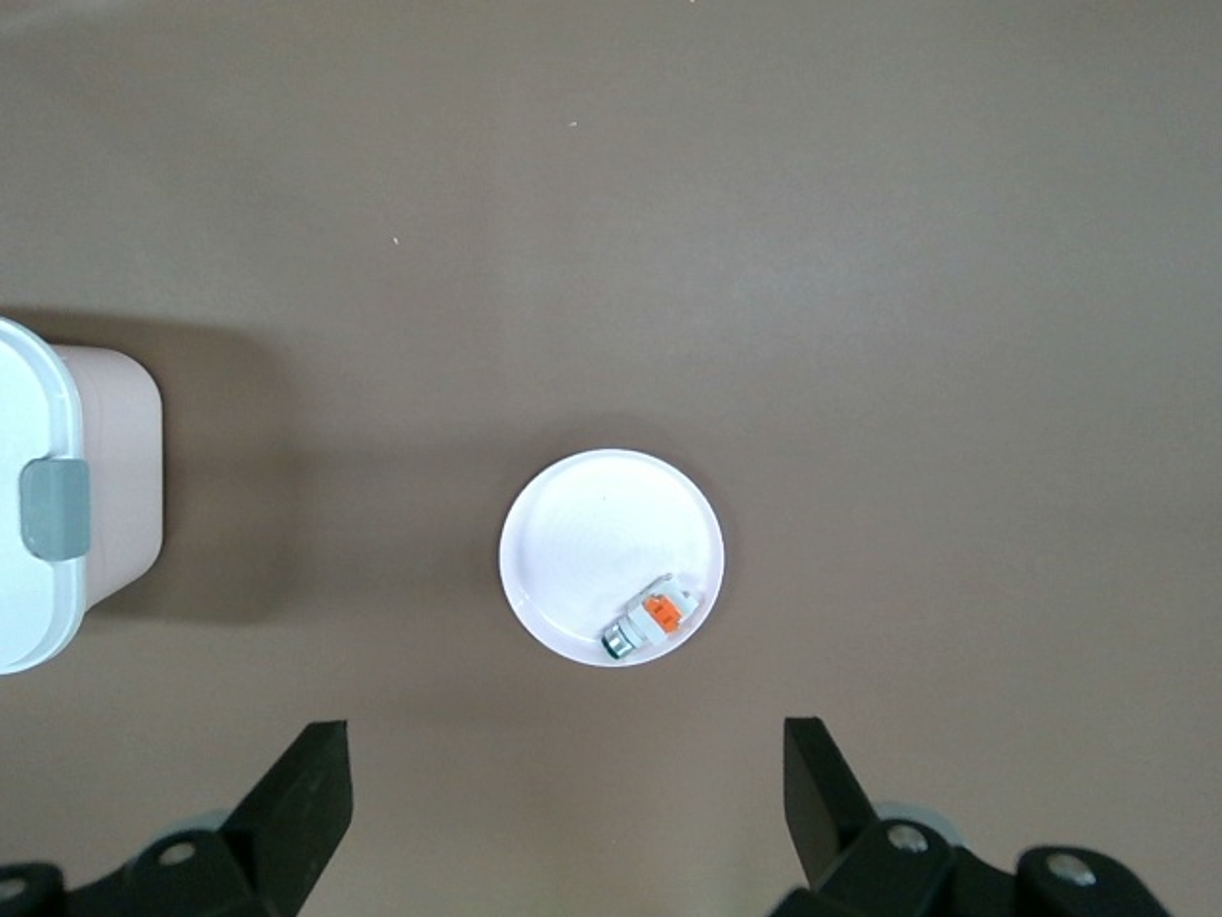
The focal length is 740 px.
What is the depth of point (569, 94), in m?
0.573
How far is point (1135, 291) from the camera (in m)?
0.587
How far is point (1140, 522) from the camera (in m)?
0.614
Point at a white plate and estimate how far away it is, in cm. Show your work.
Position in the image: (608, 520)
Endpoints: (501, 557), (722, 557)
Size in pixels = 722 - 501 = 221 px
Physical size ~ 18.4 cm
Distance = focal length * physical size / size in pixels = 740 * 18.4 / 221 = 61.6 cm
